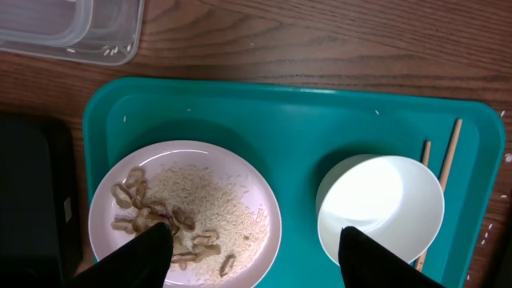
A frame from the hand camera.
How much more forward travel do the fingers need to be level with the white plate at pixel (200,154)? No need to be exact. Tell me briefly.
=> Approximately 152 mm.
For the white plate at pixel (200,154), what's the left/right correction for the gripper? No need to be exact. Tell me briefly.
=> For the white plate at pixel (200,154): 55 mm to the left.
